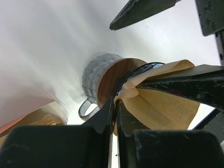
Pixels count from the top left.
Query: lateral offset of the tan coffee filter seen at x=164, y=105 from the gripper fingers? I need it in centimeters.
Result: 6.1 cm to the right, more or less.
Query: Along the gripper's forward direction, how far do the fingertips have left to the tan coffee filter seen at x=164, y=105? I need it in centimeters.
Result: 0.6 cm or so.
